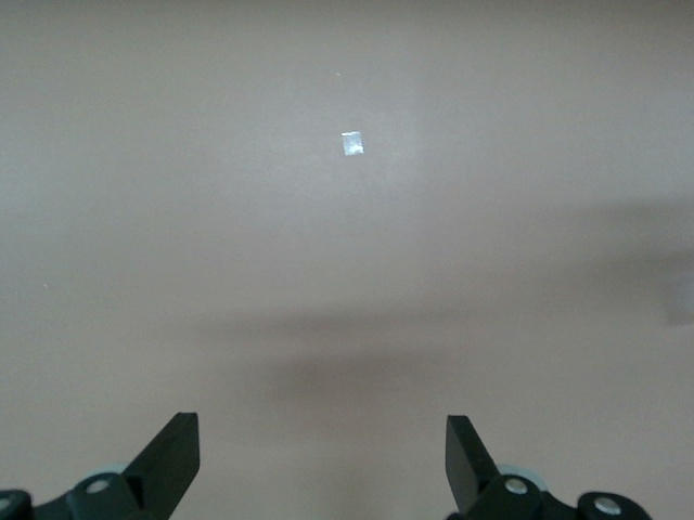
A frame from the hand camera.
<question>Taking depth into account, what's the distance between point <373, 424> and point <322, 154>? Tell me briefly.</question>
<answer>The distance separating point <373, 424> and point <322, 154> is roughly 396 millimeters.</answer>
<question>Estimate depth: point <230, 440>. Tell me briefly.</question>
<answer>The camera sees point <230, 440> at a depth of 620 millimeters.</answer>
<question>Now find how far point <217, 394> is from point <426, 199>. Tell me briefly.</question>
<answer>The estimated distance from point <217, 394> to point <426, 199> is 411 millimeters.</answer>
